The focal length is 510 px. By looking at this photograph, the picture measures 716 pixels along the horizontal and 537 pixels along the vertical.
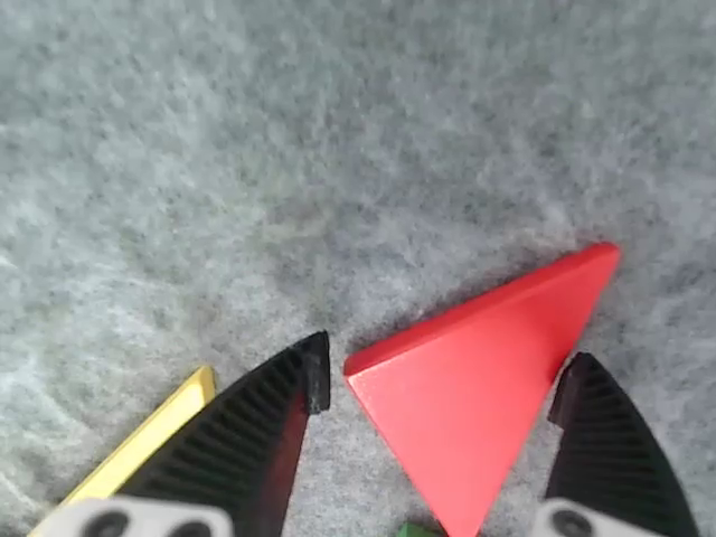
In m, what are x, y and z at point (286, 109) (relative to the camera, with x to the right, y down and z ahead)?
(-0.014, -0.033, 0.108)

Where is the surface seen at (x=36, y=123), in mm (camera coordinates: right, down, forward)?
(-71, -31, 115)

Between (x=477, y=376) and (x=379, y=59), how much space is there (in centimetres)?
7.4

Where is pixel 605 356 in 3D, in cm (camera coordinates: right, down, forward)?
(6.1, 2.3, 12.3)

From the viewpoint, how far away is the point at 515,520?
14.8 cm

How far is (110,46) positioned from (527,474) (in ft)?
0.481

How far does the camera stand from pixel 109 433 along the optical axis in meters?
0.149

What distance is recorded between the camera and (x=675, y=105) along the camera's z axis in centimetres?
10.0

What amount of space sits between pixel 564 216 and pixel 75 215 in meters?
0.113

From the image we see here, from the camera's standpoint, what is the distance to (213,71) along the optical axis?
10.6cm

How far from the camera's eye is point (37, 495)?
0.161 meters

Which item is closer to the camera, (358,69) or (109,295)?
(358,69)

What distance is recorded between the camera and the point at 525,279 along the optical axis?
115 millimetres

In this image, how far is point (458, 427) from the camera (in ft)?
0.417

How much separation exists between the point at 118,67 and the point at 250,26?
0.030m

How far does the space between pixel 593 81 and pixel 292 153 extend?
0.062 metres

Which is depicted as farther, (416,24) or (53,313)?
(53,313)

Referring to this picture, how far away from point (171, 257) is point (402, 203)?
2.27 inches

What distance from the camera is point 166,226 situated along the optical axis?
12.1 centimetres

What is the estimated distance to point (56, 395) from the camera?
0.145 m

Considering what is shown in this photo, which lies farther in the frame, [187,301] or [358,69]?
[187,301]
